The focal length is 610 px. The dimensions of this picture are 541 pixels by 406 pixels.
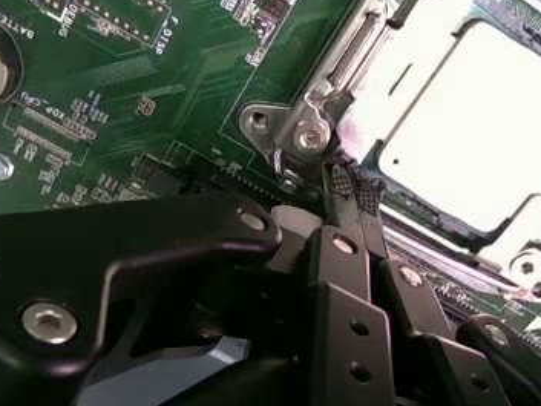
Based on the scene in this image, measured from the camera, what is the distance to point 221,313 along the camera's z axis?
112 millimetres

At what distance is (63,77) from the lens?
0.152m

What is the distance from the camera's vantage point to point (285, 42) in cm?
14.5

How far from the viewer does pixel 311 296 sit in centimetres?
10.0

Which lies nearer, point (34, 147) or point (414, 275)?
point (414, 275)

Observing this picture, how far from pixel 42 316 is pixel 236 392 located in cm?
2.7

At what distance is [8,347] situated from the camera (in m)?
0.068

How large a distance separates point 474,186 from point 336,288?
66 mm

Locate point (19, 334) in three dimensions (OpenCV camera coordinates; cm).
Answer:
(-2.9, 1.5, 7.0)

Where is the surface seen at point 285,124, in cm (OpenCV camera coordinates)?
(0.4, -1.9, 14.9)

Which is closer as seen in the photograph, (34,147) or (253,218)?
(253,218)

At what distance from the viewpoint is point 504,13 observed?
0.449 feet

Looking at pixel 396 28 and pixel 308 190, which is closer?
pixel 396 28

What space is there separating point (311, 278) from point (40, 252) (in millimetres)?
45

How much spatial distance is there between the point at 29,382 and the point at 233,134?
9.7 centimetres

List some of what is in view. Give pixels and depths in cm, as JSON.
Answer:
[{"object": "cpu cover", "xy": [382, 40], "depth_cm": 13.7}]

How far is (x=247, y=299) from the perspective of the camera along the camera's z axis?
0.367 ft

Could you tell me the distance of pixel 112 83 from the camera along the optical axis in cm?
15.2
